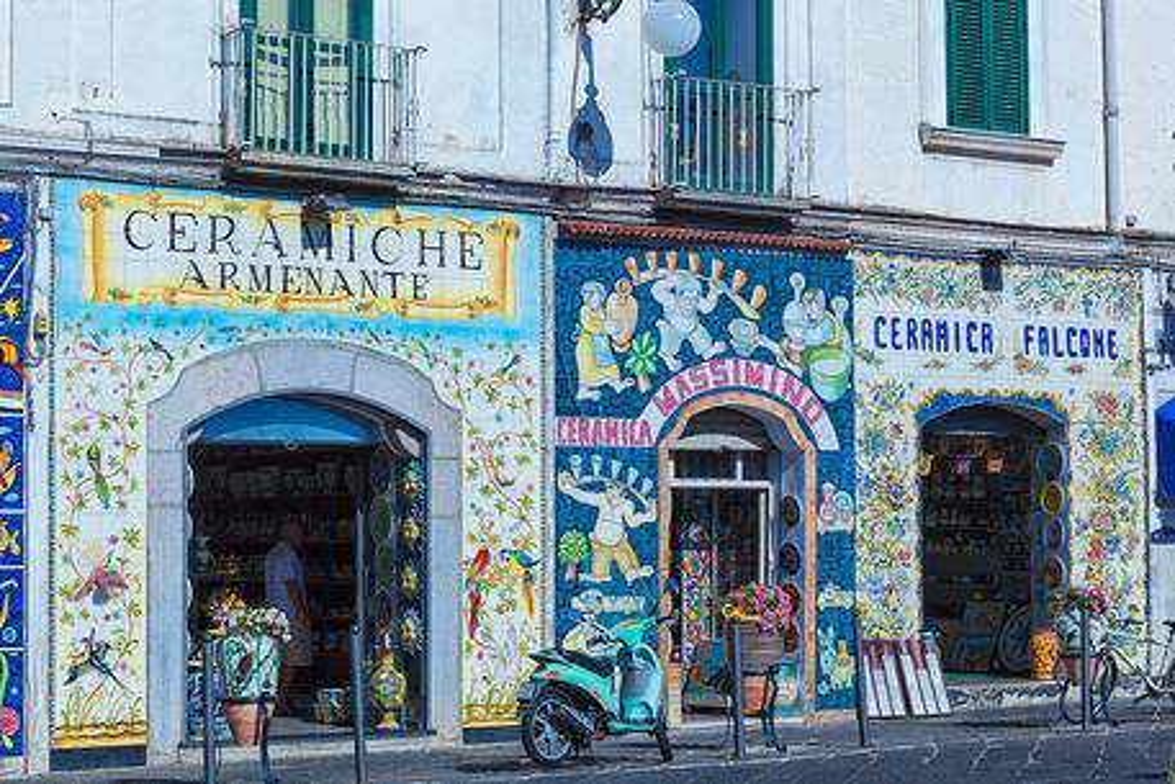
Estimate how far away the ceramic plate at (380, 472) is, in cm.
2084.4
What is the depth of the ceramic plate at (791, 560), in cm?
2262.5
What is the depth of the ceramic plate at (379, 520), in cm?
2092.2
